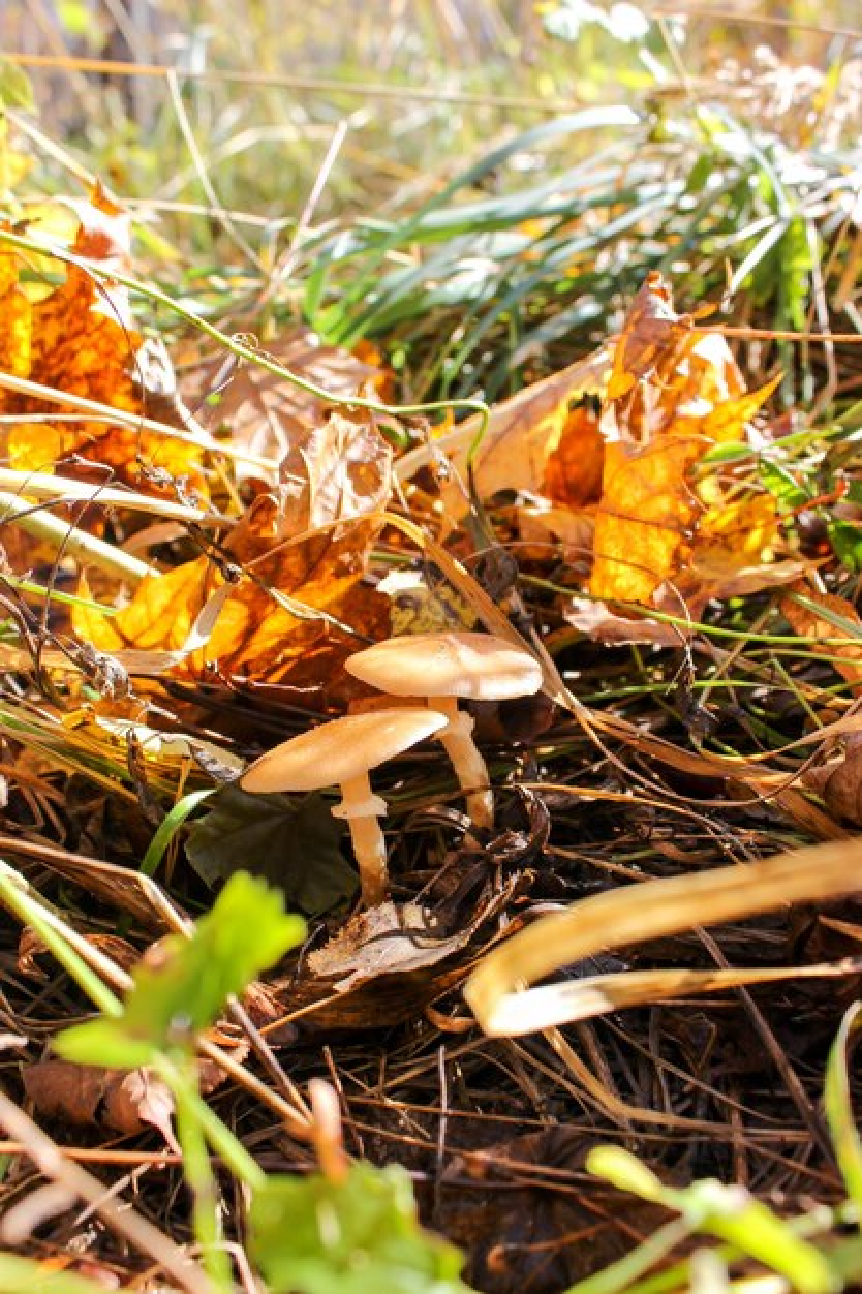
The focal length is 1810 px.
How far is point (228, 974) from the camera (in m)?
0.336
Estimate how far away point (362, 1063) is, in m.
0.459
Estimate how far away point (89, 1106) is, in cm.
43.5
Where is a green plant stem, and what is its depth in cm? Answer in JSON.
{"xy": [199, 1175], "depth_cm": 34.2}
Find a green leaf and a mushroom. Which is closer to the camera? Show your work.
Green leaf: at (191, 978), depth ≈ 33.3 cm
Mushroom: at (350, 774), depth ≈ 44.6 cm
Comparison: 33.3 < 44.6
Closer: green leaf
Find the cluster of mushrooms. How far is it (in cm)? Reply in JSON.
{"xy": [399, 732], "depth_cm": 44.9}
